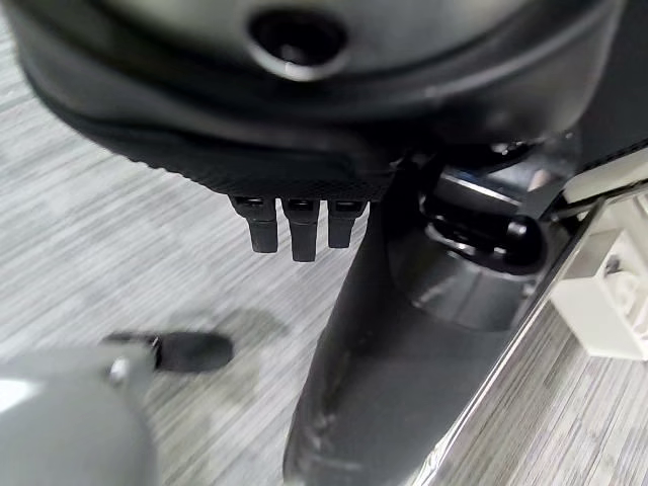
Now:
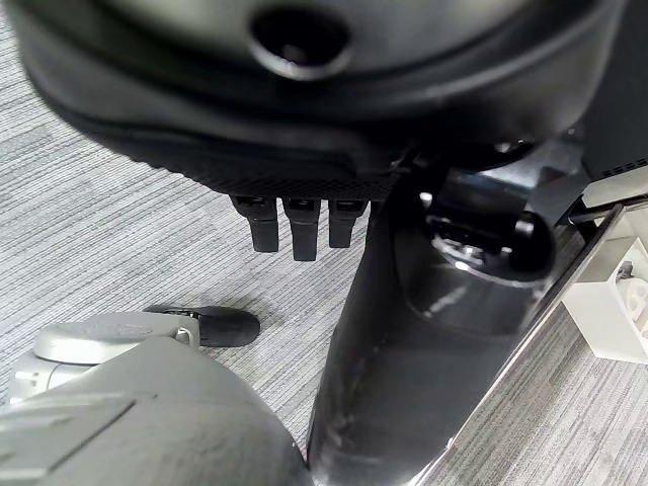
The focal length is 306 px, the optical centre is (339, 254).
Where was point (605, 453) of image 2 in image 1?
[607, 454]
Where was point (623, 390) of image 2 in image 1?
[620, 387]
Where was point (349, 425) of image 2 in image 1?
on the gripper
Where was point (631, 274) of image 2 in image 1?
[618, 268]
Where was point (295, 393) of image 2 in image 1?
[274, 418]
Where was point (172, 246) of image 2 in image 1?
[134, 268]
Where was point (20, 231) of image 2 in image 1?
out of view
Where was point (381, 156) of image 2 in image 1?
on the gripper
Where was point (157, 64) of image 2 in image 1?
on the gripper
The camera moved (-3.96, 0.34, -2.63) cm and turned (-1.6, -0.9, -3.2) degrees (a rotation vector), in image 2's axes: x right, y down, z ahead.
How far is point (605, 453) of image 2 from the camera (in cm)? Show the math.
In image 1: (607, 454)
Lens distortion: small
Corrected for the turn = (607, 454) rotated by (1.6, 0.9, 3.2) degrees = (599, 459)
Disparity in x = 599 − 605 = -6 px, too small to triangulate
Depth by eye ≈ 90.6 cm
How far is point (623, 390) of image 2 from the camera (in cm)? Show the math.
In image 1: (620, 387)
Lens distortion: small
Corrected for the turn = (620, 387) rotated by (1.6, 0.9, 3.2) degrees = (618, 394)
Disparity in x = 618 − 623 = -5 px, too small to triangulate
Depth by eye ≈ 96.5 cm
